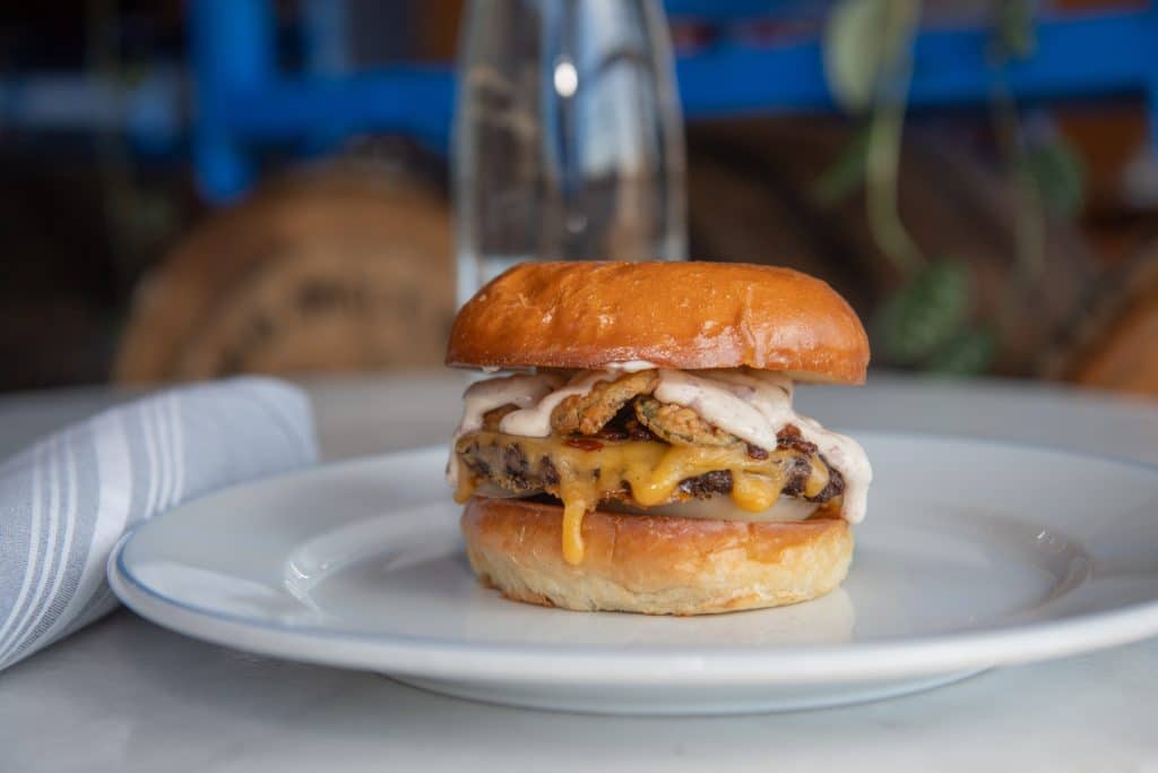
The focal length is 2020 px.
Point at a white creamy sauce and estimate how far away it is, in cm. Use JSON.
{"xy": [693, 392], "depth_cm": 52.0}
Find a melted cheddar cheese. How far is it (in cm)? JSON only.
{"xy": [639, 475], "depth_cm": 52.3}
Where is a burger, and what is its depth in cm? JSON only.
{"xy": [655, 436], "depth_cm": 53.0}
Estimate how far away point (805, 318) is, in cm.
52.9
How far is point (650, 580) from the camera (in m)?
0.520
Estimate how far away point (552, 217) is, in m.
0.789
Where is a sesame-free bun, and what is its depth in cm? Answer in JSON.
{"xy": [662, 321], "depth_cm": 50.9}
